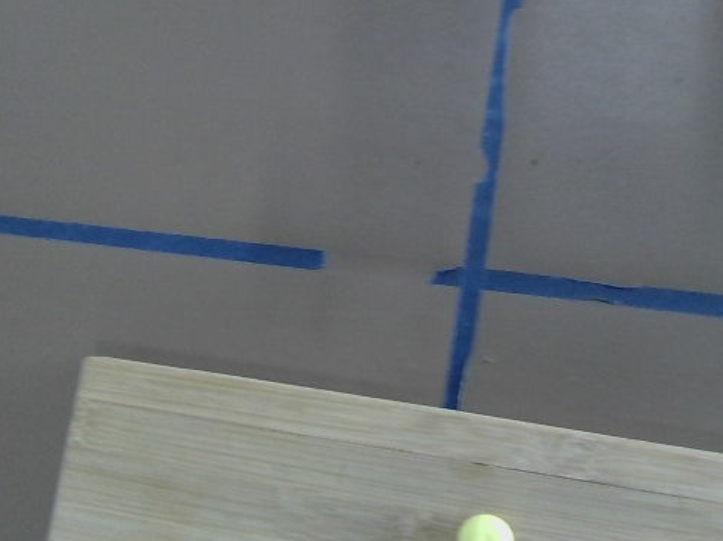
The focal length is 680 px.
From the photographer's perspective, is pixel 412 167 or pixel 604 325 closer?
pixel 604 325

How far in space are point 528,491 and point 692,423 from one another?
78mm

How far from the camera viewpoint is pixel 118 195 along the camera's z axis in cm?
36.0

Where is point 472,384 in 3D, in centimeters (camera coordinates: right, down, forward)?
(5.1, 5.2, 31.0)

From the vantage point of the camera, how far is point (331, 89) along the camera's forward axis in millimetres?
342

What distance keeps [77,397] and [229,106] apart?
16.1 cm

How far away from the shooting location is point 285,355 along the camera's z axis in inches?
13.02

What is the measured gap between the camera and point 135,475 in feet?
1.051

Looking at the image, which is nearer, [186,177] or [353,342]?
[353,342]

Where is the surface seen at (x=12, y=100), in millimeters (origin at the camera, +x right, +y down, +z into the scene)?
(-189, -92, 380)

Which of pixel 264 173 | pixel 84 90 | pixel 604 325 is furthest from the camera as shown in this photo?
pixel 84 90

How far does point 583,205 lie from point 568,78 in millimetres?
61

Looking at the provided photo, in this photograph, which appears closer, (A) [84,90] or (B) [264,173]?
(B) [264,173]

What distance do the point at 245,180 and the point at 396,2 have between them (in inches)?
4.59

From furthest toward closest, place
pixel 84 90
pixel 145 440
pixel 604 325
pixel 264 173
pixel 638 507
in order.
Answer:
pixel 84 90
pixel 264 173
pixel 145 440
pixel 604 325
pixel 638 507

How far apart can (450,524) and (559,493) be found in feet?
0.157

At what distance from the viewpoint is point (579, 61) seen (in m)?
0.317

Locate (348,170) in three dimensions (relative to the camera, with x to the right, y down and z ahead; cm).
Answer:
(-0.6, -4.9, 33.5)

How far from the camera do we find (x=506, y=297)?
1.023 ft

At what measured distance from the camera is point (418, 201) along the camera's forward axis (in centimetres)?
32.6

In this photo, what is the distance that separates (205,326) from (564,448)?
0.178 metres

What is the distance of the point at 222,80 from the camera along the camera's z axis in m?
0.355

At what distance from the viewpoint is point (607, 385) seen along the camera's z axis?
0.978 ft
